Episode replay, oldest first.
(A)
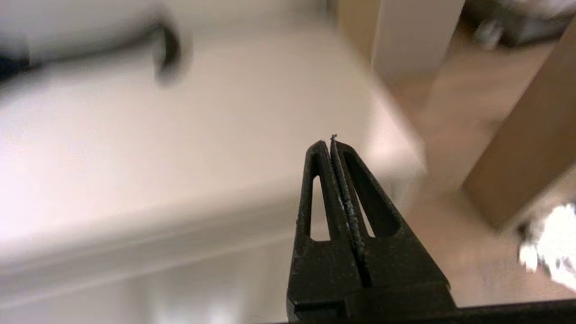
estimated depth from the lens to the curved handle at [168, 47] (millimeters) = 411
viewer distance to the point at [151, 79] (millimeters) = 388
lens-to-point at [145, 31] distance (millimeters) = 412
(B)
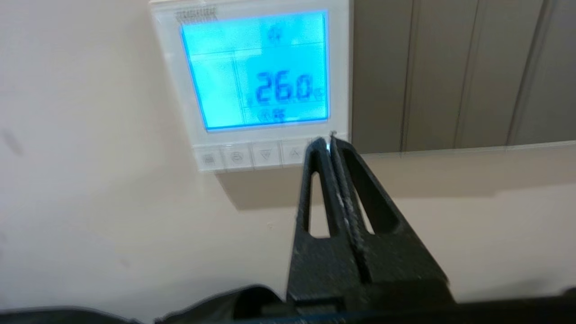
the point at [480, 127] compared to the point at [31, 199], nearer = point at [480, 127]
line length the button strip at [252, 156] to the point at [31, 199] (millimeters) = 162
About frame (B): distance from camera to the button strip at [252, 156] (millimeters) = 161
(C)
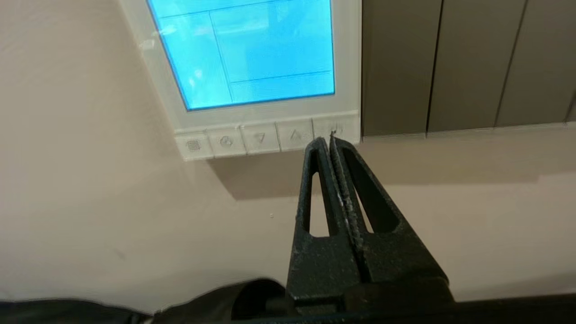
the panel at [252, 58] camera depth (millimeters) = 114
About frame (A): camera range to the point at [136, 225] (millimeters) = 258
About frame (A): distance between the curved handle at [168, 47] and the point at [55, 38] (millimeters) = 158
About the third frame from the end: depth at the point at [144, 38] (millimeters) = 409
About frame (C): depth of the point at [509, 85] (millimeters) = 117
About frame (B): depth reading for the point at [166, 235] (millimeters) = 214
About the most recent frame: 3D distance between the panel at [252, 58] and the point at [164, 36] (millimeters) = 34
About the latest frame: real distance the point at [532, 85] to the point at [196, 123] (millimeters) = 142
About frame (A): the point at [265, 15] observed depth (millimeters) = 438
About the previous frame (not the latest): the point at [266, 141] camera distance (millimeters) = 157
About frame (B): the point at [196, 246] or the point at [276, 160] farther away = point at [196, 246]
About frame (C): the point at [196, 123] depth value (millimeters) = 131
